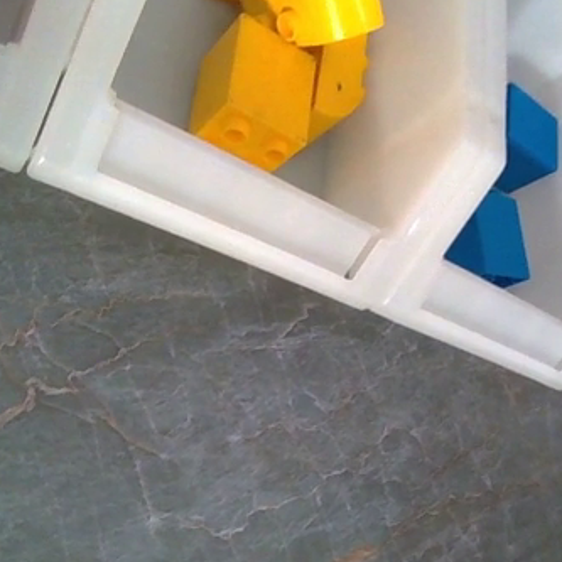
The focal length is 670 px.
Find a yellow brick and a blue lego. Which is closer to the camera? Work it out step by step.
Yellow brick: pixel (255, 83), depth ≈ 22.1 cm
Blue lego: pixel (532, 125), depth ≈ 32.3 cm
Compare the depths: 22.1 < 32.3
Answer: yellow brick
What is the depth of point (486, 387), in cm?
31.4
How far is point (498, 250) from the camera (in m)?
0.284
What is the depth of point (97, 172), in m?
0.179
